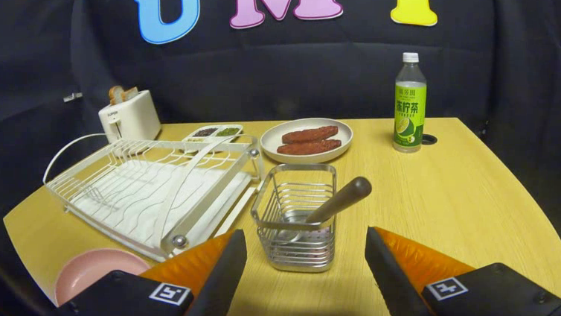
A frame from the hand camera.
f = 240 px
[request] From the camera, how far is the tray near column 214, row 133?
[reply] Around 65.7 cm.
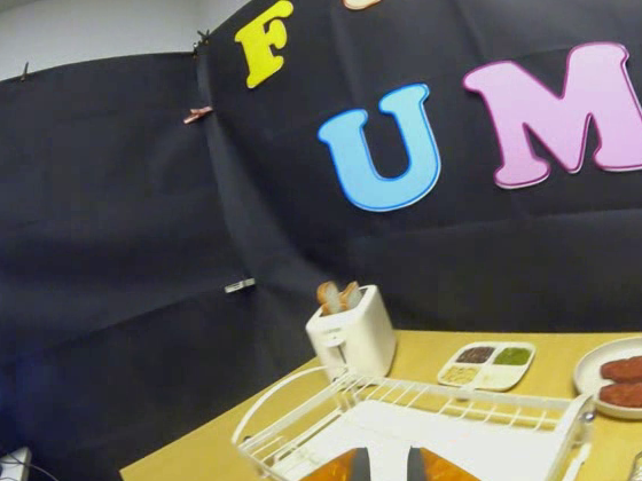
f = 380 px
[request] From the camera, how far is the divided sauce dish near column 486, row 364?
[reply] Around 56.7 cm.
